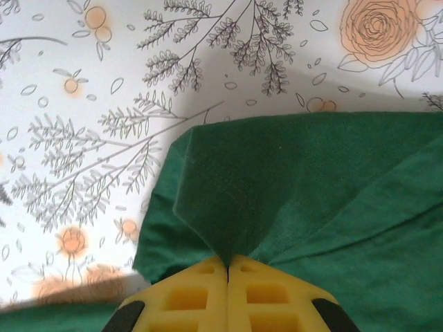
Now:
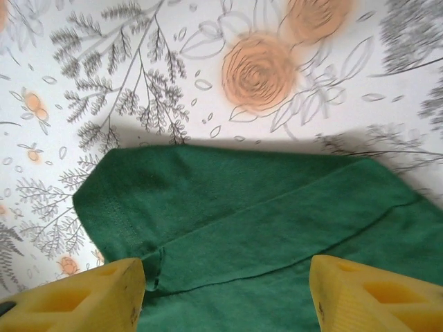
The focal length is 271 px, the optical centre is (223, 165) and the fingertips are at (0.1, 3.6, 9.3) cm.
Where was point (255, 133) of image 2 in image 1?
[362, 85]
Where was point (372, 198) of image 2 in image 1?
out of view
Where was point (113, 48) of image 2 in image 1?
out of view
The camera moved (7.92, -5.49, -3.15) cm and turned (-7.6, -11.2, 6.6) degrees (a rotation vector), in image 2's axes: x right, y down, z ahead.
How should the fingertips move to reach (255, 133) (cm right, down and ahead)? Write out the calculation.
Same point in image 1: (362, 85)
Lens distortion: small
Corrected for the turn = (362, 85) rotated by (7.6, 11.2, -6.6) degrees = (434, 7)
Disparity in x = 434 - 255 = 179 px
Pixels from centre = 434 - 223 = 211 px
Depth = (focal length × move right - pixels from centre × move ahead) / disparity = (271 × 7.92 - 211 × (-3.15)) / 179 = (2146.32 - (-664.65)) / 179 = 2810.97 / 179 = 15.7 cm
Right of the camera = (x - centre x) × depth / focal length = (255 - 223) × 15.7 / 271 = 1.9 cm
Down from the camera = (y - centre y) × depth / focal length = (133 - 165) × 15.7 / 271 = -1.9 cm
Offset = (right, down, depth) - fingertips = (1.9, -1.9, 15.7) - (0.1, 3.6, 9.3) = (1.8, -5.5, 6.4) cm
Is that point where the fingertips would close? no
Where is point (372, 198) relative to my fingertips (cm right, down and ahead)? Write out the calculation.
Same point in image 1: out of view, so can't triangulate
Estimated depth ≈ 14.6 cm
Right of the camera = (x - centre x) × depth / focal length = (372 - 223) × 14.6 / 271 = 8.0 cm
Down from the camera = (y - centre y) × depth / focal length = (198 - 165) × 14.6 / 271 = 1.8 cm
Offset = (right, down, depth) - fingertips = (8.0, 1.8, 14.6) - (0.1, 3.6, 9.3) = (7.9, -1.8, 5.3) cm
Is that point where the fingertips would close? no
